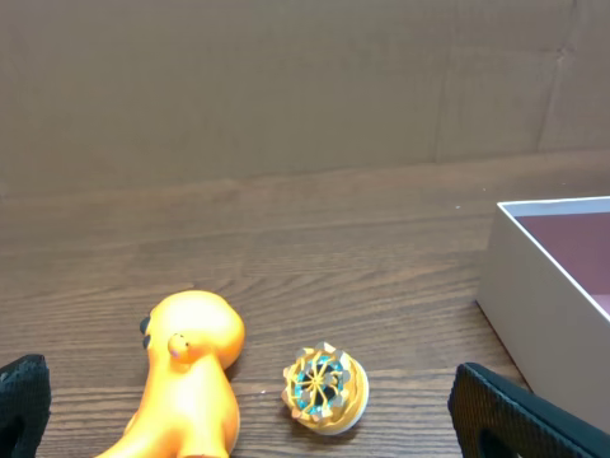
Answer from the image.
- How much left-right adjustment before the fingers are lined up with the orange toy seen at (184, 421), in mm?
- Close to 33 millimetres to the left.
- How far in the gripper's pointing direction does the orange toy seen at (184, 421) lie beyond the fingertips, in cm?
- Close to 7 centimetres.
